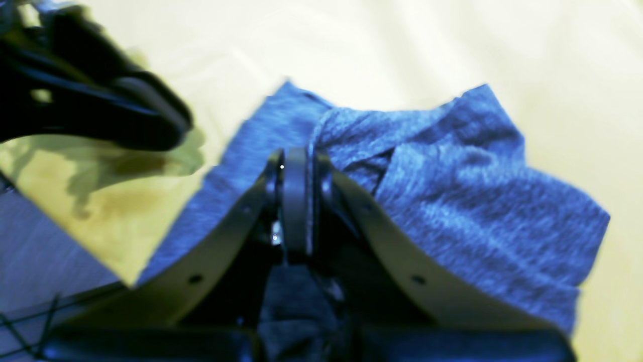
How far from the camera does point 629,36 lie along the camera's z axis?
17.6 cm

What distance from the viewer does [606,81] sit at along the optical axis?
0.574 feet

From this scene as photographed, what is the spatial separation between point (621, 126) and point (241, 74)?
0.843ft

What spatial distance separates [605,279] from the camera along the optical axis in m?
0.162

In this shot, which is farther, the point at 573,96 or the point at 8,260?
the point at 8,260

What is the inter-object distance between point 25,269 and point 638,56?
1331mm

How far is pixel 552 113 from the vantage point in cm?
17.7

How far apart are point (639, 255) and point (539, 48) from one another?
143 millimetres

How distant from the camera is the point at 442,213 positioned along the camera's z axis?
16.3 cm

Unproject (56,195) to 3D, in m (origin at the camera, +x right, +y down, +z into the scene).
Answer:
(-0.205, 0.011, 0.210)

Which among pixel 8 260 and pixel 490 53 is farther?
pixel 8 260

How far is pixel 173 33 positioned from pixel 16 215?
3.561ft

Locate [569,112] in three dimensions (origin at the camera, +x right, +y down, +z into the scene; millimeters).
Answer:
(160, -44, 176)

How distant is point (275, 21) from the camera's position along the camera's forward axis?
0.208 metres

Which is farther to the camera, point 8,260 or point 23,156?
point 8,260

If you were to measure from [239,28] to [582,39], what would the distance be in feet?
0.789

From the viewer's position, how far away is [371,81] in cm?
19.4

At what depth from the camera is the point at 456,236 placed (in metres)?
0.162

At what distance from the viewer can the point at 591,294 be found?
0.533 ft

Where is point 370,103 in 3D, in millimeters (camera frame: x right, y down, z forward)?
(34, -54, 192)

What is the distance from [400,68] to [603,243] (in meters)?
0.167
